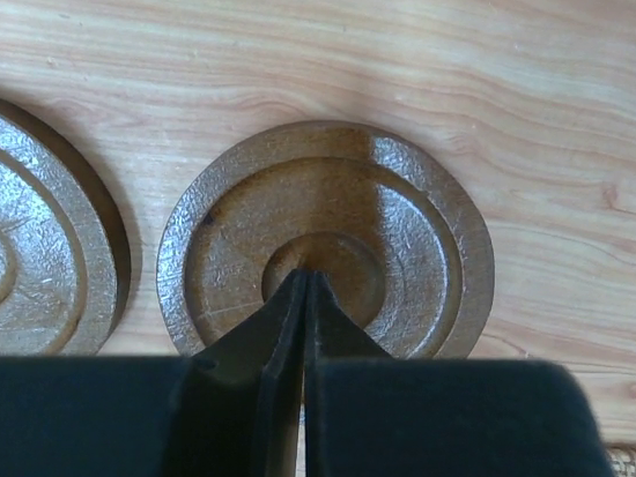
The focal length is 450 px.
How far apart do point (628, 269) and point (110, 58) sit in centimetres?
18.3

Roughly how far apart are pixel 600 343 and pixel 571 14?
0.116 m

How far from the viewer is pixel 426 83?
13.2cm

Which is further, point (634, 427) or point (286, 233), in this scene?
point (634, 427)

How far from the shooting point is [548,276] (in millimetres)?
155

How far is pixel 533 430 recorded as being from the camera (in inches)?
1.23

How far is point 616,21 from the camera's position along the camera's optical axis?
12.5 cm

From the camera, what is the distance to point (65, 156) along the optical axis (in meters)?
0.136

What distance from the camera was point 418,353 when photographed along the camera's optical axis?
158 mm

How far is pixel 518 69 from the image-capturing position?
0.130 meters

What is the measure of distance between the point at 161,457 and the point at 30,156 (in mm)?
132

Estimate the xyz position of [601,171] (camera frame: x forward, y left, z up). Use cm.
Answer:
(14.1, -9.2, 2.2)

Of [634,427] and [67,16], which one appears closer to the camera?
[67,16]

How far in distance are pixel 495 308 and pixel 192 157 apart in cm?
11.6

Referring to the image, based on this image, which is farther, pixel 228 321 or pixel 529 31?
pixel 228 321

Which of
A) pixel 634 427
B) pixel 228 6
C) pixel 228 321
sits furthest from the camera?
pixel 634 427

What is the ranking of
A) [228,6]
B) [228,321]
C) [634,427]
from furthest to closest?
[634,427], [228,321], [228,6]

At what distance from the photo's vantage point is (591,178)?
14.2 centimetres

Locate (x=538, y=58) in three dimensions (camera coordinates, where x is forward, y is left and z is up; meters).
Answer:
(0.129, -0.065, 0.053)

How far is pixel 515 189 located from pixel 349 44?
0.230ft

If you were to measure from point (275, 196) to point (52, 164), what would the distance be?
67mm

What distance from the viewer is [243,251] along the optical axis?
0.144 meters

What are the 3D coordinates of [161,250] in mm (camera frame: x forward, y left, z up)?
(146, 51, -4)
